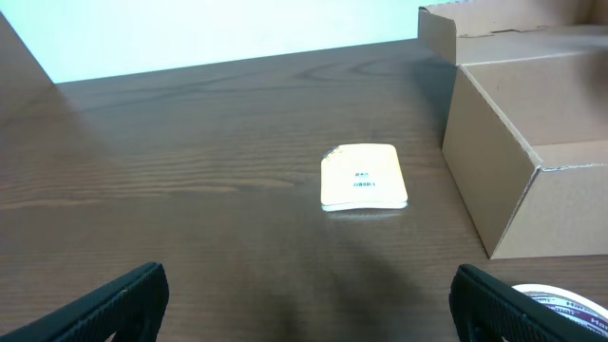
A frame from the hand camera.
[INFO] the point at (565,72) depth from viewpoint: 10.7 in
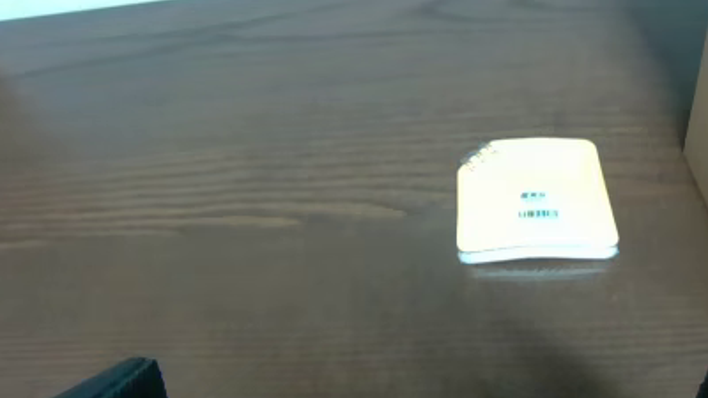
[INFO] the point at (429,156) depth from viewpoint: 14.1 in
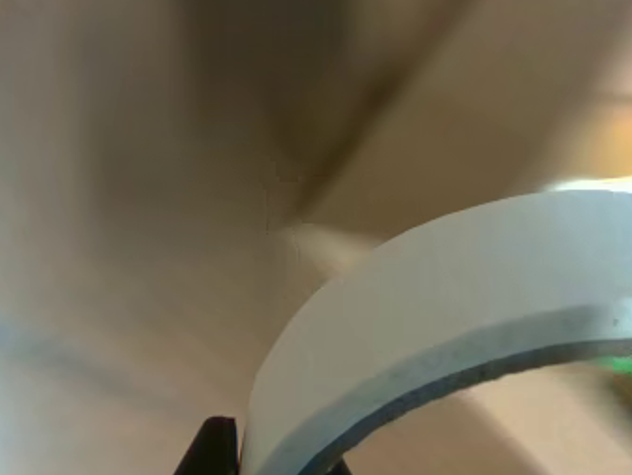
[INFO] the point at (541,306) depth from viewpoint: 2.5 in
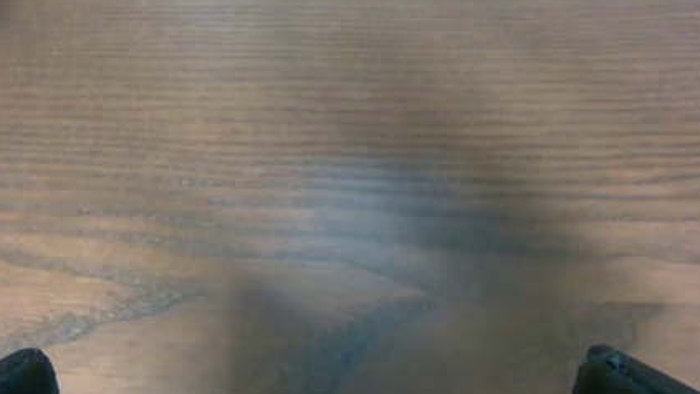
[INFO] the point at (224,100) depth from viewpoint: 8.6 in
